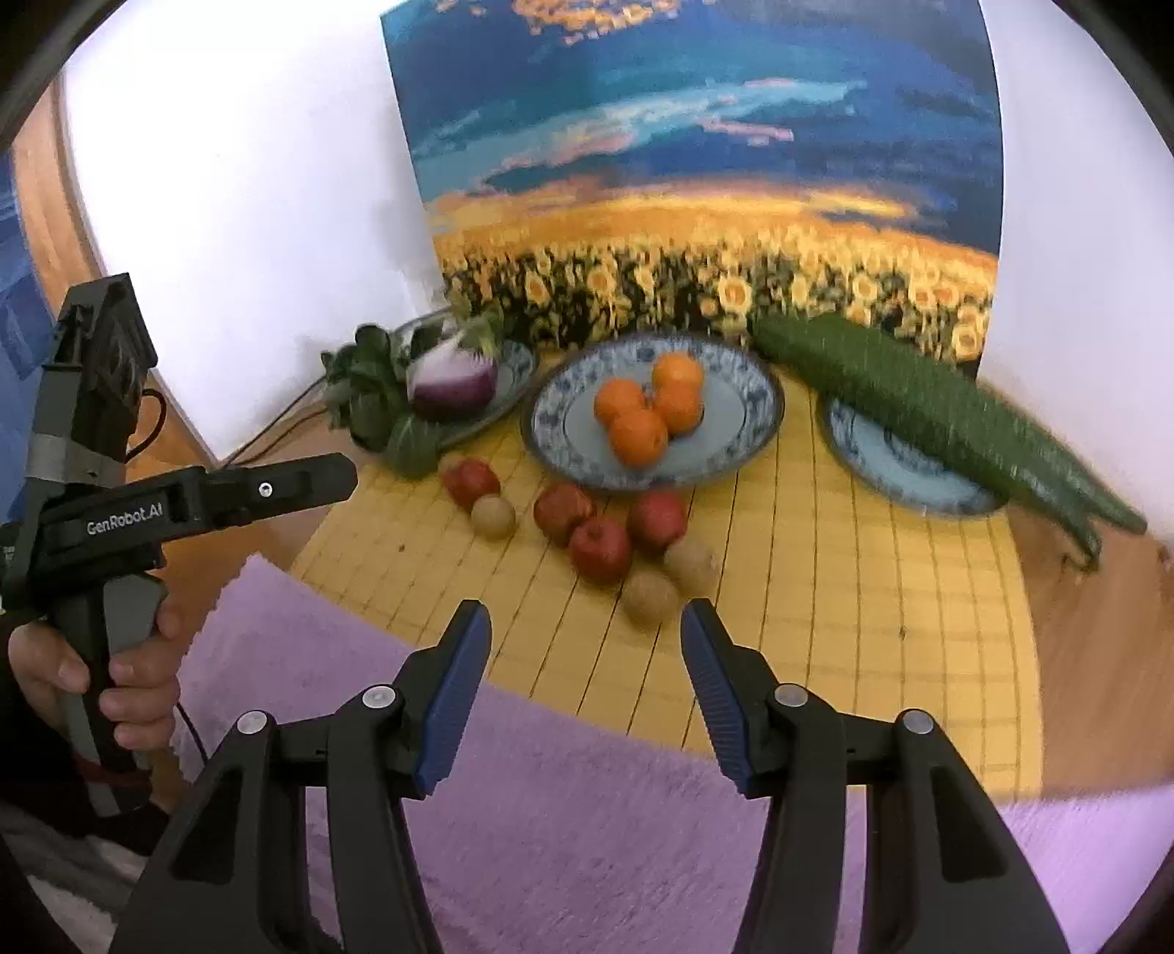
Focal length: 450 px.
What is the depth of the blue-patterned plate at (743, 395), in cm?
30.1
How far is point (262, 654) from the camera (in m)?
0.219
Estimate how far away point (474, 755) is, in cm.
16.6
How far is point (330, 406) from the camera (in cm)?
30.7
